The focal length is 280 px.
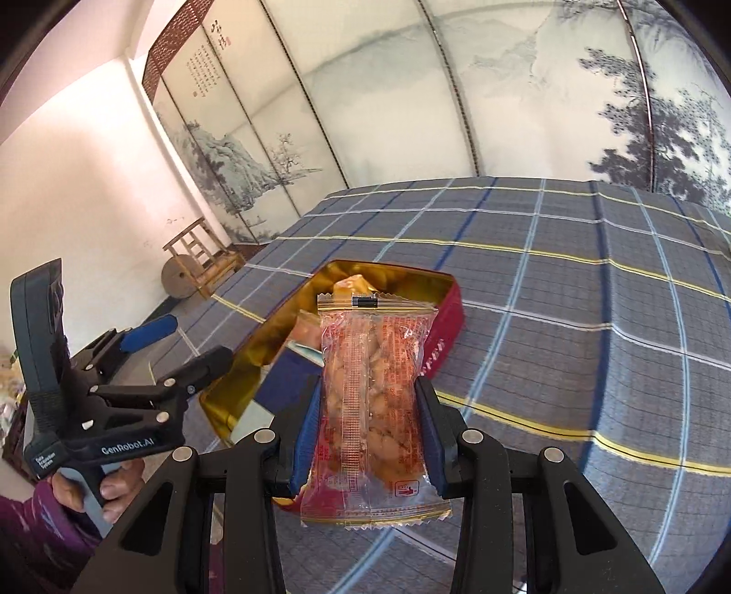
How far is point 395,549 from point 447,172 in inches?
33.09

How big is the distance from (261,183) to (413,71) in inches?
41.82

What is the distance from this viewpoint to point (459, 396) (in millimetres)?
213

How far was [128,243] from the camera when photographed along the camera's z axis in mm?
2064

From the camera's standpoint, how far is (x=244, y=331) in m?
0.40

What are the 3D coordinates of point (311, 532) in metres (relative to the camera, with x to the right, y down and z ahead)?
(-0.042, 0.169, 0.163)

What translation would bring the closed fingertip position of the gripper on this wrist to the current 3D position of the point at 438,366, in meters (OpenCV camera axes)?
(0.063, 0.013, 0.109)

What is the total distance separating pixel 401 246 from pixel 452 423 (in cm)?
36.1

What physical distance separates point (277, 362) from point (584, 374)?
0.27 meters

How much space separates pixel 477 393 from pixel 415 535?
12.1 centimetres

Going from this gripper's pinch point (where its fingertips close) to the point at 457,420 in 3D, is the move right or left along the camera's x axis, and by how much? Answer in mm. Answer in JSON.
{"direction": "right", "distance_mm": 28}

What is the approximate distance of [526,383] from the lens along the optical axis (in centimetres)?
19.6

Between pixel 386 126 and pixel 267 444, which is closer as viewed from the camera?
pixel 267 444

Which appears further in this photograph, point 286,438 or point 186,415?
point 186,415

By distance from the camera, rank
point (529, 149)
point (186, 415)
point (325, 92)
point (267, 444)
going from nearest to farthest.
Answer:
point (267, 444)
point (186, 415)
point (529, 149)
point (325, 92)

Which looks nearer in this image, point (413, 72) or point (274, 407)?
point (274, 407)

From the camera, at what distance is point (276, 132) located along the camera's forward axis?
1004mm

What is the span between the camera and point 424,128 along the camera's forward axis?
0.66m

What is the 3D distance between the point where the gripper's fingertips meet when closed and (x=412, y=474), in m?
0.05

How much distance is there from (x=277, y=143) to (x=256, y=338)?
44.10 inches

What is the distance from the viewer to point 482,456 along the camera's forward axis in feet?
0.21

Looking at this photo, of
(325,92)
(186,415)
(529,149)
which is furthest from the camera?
(325,92)

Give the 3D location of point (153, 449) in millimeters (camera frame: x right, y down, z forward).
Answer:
(-102, 66, 93)

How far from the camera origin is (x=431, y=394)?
0.323 feet

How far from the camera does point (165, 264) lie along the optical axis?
2.38 m

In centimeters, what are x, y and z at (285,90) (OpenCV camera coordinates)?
(-30.1, -81.7, 77.8)

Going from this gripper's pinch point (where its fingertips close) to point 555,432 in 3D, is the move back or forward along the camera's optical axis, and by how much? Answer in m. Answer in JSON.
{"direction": "forward", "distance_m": 0.027}
